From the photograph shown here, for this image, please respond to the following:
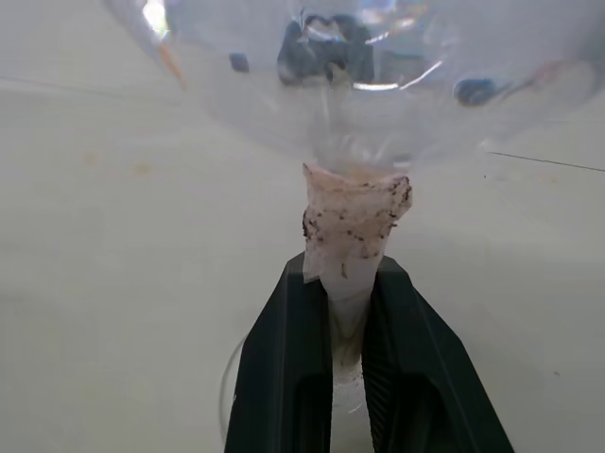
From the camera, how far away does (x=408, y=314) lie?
0.066 metres

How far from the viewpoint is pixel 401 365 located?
61 mm

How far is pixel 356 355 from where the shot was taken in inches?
3.10

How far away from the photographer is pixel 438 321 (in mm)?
66

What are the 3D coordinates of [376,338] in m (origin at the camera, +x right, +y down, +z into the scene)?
(0.014, 0.021, 0.067)

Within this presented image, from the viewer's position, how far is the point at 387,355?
0.062 metres

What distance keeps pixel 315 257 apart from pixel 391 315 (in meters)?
0.017

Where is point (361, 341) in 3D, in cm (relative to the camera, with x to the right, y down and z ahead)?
(1.3, 2.4, 7.6)

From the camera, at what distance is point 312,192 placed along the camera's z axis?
6.6cm

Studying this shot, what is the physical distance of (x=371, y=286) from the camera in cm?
7.1

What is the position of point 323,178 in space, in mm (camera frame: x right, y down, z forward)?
(5, -8, 64)

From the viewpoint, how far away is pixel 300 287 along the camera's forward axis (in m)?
0.069

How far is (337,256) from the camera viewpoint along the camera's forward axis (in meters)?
0.068
